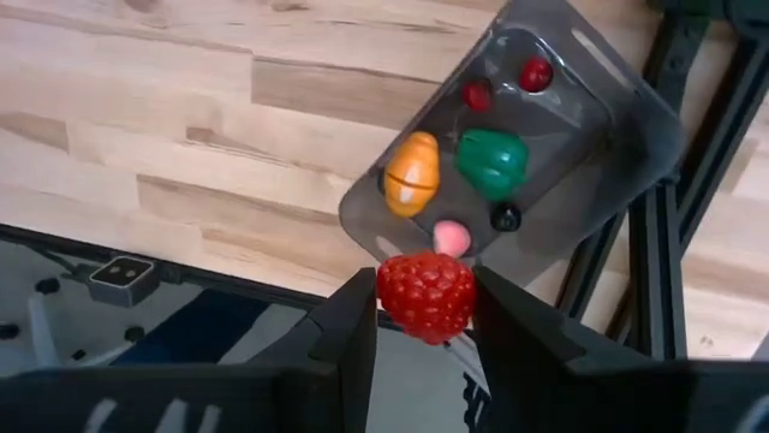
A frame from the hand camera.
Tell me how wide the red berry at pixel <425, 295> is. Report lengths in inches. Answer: 1.1 in.
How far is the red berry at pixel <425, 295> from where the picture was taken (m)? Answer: 0.096 m.
